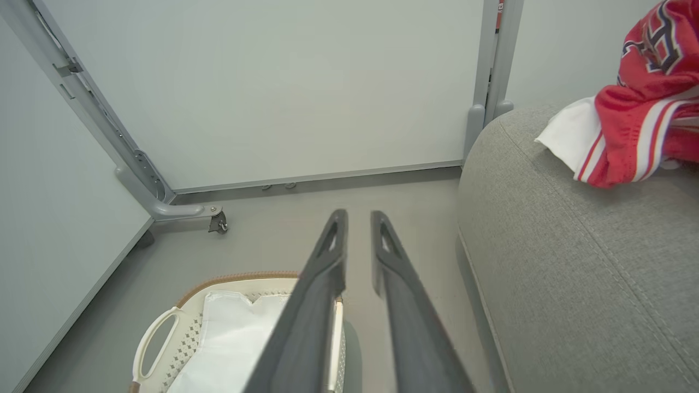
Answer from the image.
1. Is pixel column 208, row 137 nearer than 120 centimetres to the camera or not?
yes
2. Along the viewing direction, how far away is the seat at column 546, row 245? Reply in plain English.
Its depth is about 26.0 centimetres.
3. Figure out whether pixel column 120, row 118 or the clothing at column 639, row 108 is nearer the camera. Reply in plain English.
That's the clothing at column 639, row 108.
